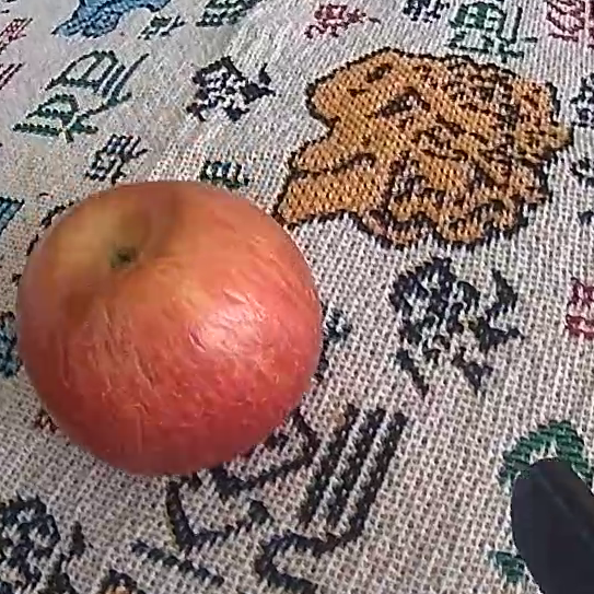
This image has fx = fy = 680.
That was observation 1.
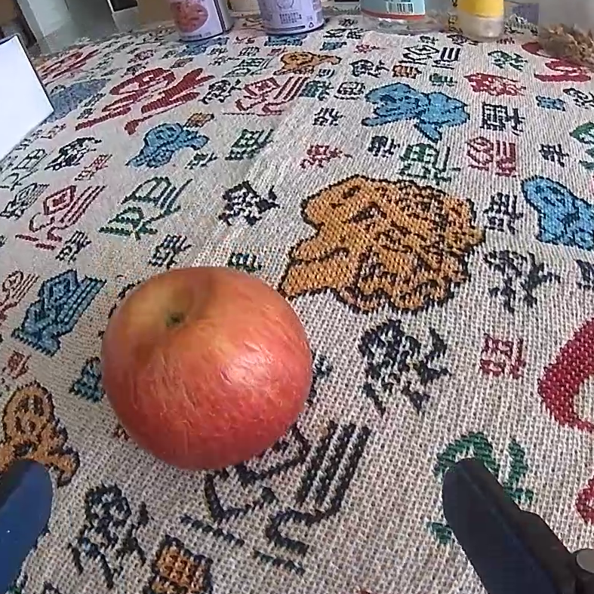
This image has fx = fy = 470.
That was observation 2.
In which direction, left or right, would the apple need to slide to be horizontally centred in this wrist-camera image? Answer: Right.
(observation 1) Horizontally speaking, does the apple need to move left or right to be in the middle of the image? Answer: Right.
